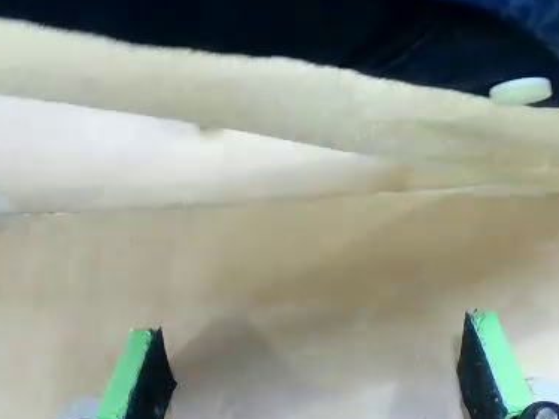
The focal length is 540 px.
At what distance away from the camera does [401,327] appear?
0.839ft

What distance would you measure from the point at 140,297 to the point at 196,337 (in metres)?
0.041

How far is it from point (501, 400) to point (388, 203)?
18.7 cm

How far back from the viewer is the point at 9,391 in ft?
0.835

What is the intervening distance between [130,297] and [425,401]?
0.163 metres

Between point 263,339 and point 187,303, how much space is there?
0.046 metres

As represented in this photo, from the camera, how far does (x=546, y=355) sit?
0.788ft

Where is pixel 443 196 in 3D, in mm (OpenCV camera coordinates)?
(96, -7, 307)

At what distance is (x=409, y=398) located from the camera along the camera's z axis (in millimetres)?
237

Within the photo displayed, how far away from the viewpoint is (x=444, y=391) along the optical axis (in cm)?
23.7

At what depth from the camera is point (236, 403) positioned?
0.245 metres

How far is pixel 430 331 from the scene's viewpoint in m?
0.253

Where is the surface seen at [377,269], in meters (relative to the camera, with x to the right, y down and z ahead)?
(0.052, 0.032, 0.282)

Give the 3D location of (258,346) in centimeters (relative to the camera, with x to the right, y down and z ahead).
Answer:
(-1.0, 6.8, 26.2)

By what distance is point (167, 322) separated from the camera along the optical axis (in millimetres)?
275

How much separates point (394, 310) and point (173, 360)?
11.3 cm

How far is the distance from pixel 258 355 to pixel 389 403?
0.068 metres

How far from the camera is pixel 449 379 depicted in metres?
0.241
